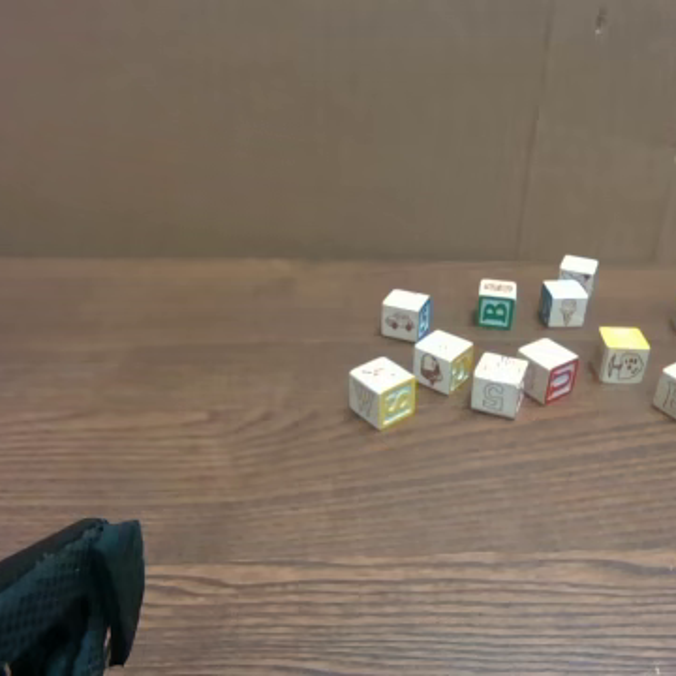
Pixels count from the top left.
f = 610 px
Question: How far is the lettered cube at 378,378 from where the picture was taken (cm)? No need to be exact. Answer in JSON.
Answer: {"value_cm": 38}

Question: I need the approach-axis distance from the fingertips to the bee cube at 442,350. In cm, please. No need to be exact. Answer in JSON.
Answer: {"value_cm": 30}

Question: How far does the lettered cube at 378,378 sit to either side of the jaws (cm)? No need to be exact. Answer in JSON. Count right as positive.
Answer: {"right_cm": -3}

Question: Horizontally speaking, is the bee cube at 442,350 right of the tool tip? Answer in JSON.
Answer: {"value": true}

